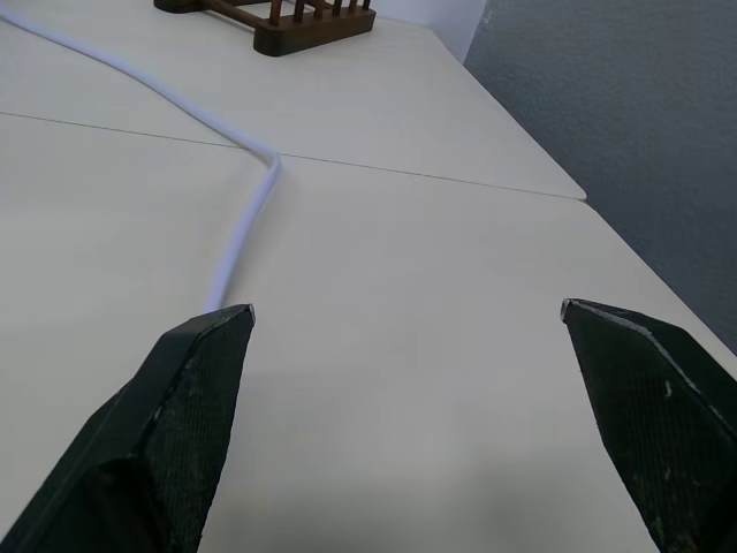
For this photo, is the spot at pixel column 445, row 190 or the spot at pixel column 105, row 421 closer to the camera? the spot at pixel column 105, row 421
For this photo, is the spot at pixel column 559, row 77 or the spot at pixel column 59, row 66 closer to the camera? the spot at pixel column 59, row 66
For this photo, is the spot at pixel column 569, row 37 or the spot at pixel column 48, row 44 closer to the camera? the spot at pixel column 48, row 44
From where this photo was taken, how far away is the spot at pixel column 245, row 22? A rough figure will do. 391 millimetres
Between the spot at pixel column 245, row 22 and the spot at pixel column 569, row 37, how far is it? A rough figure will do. 360 millimetres
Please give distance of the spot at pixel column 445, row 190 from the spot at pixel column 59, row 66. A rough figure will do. 242 millimetres
